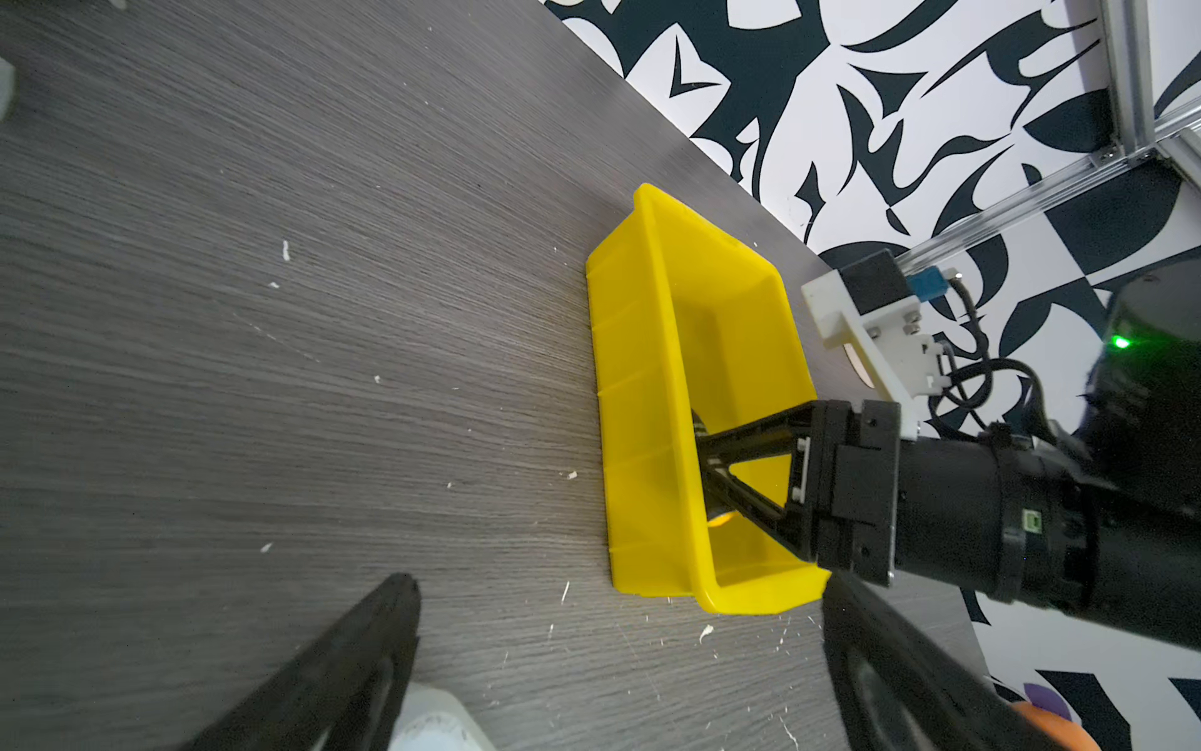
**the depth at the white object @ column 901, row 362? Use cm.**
20.2 cm

